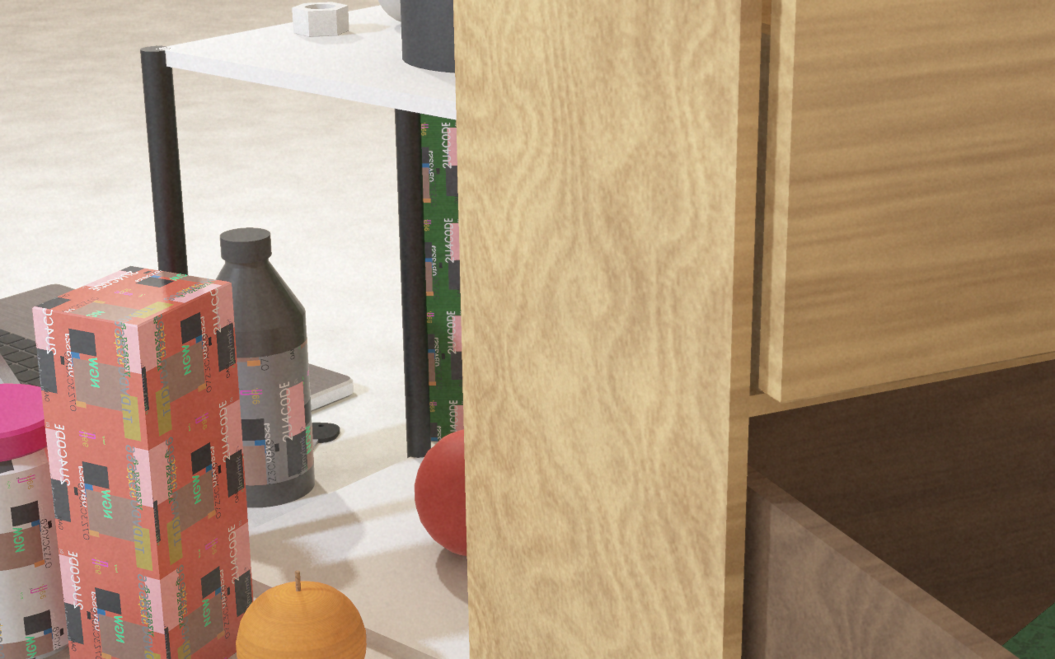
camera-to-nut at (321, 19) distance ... 954 millimeters
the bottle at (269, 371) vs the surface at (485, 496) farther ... the bottle at (269, 371)
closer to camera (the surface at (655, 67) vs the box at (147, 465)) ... the surface at (655, 67)
